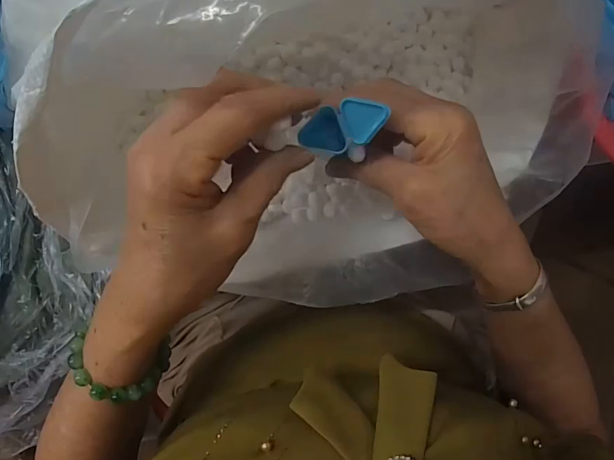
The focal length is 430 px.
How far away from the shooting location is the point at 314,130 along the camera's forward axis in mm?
246

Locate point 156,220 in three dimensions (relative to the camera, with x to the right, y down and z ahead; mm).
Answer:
(-61, -5, 169)

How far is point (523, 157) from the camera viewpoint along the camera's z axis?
11.16 inches

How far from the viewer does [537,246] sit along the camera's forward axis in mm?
565

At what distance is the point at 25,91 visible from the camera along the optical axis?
0.164 m

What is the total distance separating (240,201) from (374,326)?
0.579 ft

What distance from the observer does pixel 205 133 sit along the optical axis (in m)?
0.167

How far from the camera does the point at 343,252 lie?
30.4cm

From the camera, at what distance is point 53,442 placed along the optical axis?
8.81 inches

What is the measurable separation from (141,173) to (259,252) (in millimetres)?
156

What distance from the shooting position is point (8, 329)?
32.4 cm

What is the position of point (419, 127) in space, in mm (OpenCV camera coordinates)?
(58, -52, 211)

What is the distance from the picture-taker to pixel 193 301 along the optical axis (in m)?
0.195

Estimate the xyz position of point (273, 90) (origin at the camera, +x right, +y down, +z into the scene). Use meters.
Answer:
(-0.013, -0.061, 0.181)
